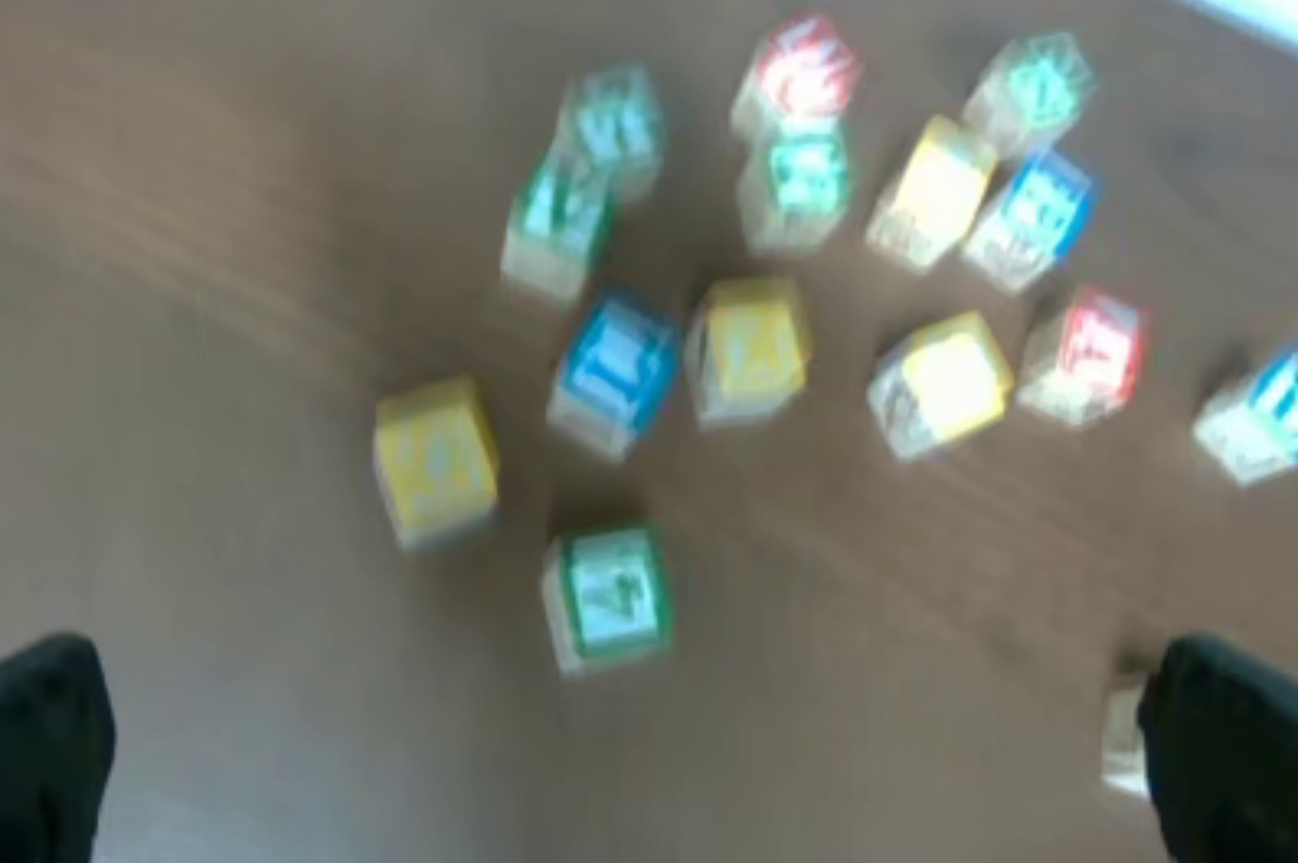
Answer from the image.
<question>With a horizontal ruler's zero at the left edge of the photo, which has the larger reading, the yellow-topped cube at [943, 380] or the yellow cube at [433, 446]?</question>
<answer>the yellow-topped cube</answer>
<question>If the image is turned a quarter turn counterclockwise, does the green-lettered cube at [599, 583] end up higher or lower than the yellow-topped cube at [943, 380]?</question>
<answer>lower</answer>
